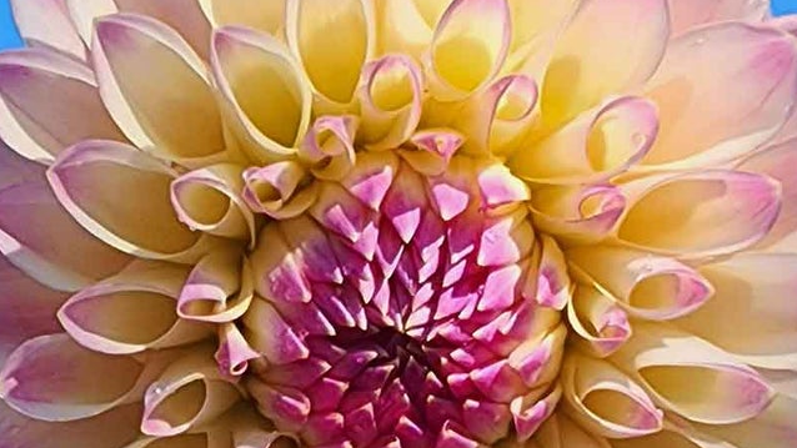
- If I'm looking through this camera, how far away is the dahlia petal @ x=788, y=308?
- approximately 35.8 cm
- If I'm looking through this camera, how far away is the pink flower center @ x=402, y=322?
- approximately 34.6 cm
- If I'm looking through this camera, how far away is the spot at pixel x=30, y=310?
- approximately 35.9 cm
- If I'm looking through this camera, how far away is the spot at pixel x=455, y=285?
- approximately 34.9 cm
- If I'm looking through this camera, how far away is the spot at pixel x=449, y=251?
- approximately 35.1 cm
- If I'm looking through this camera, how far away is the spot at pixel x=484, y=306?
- approximately 34.8 cm
